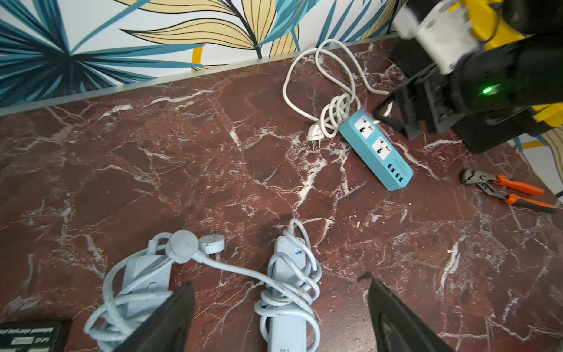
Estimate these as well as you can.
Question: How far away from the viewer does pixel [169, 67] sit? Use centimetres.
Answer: 43.0 cm

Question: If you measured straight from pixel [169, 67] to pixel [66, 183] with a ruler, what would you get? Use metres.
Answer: 0.271 m

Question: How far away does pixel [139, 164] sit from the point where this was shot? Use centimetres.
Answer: 34.3 cm

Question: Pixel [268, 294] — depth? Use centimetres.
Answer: 25.7 cm

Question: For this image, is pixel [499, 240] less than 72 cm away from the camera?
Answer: yes

